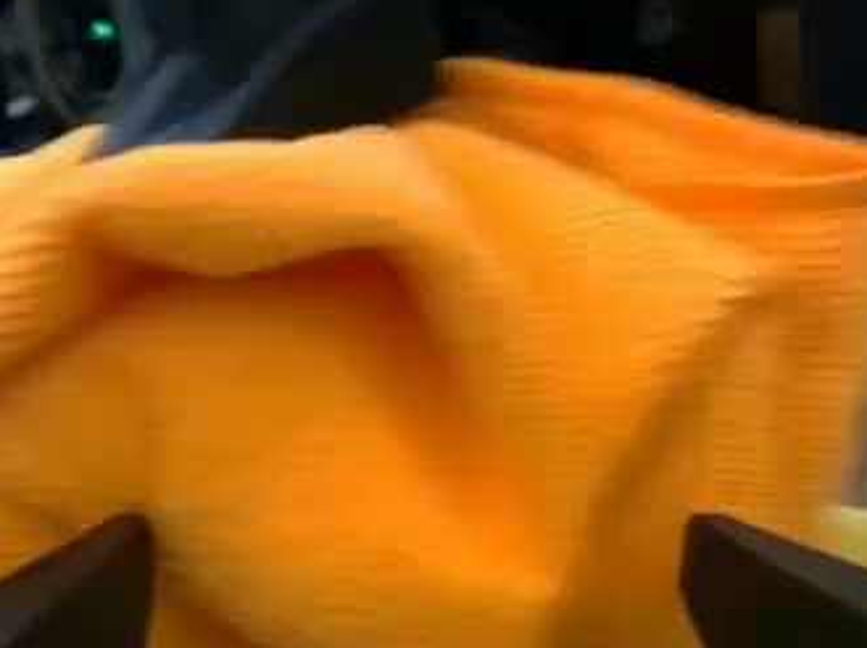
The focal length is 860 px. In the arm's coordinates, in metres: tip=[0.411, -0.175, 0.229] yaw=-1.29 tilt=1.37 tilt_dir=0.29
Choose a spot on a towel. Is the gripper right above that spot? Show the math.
Towel: pixel (362, 409)
Spot straight below the gripper: (421, 565)
Offset right in the image ≈ -0.007 m
Offset up in the image ≈ 0.009 m
Image right, in the arm's axes = (cos(yaw), sin(yaw)) = (cos(-1.29), sin(-1.29)) = (0.277, -0.961)
Image up, in the arm's axes = (-sin(yaw), cos(yaw)) = (0.961, 0.277)
Move = offset right × image right + offset up × image up = -0.007 × (0.277, -0.961) + 0.009 × (0.961, 0.277) = (0.007, 0.009) m
Goal = tip + move = (0.411, -0.175) + (0.007, 0.009) = (0.418, -0.166) m
Length of the move = √(0.007² + 0.009²) = 0.011 m
Lined up (within 0.02 m)? 0.011 < 0.02, so yes
